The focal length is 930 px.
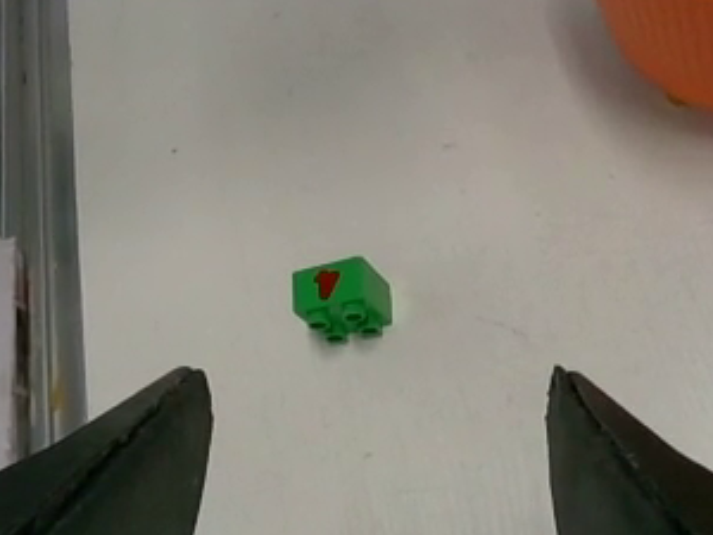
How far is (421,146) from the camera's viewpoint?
1.424 ft

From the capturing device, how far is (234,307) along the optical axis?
0.440m

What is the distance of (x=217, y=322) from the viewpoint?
0.440 meters

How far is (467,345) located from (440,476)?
0.055 m

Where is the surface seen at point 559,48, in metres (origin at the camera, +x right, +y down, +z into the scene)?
(0.093, -0.100, 0.424)

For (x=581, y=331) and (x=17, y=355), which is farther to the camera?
(x=17, y=355)

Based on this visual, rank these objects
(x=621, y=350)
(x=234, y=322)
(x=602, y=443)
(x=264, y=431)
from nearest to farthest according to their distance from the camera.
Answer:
(x=602, y=443)
(x=621, y=350)
(x=264, y=431)
(x=234, y=322)

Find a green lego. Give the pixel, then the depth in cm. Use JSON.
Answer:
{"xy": [341, 298], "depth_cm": 38.0}

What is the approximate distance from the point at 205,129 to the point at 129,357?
0.416 feet

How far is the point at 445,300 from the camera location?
39.5 centimetres

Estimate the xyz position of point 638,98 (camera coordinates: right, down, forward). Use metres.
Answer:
(0.122, -0.073, 0.396)

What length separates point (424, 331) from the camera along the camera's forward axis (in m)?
0.393

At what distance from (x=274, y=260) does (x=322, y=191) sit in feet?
0.131

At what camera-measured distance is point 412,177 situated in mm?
429

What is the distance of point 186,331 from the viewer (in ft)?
1.460

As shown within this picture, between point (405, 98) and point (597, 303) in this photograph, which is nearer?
point (597, 303)

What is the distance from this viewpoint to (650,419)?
33.8 centimetres

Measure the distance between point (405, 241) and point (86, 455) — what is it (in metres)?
0.316
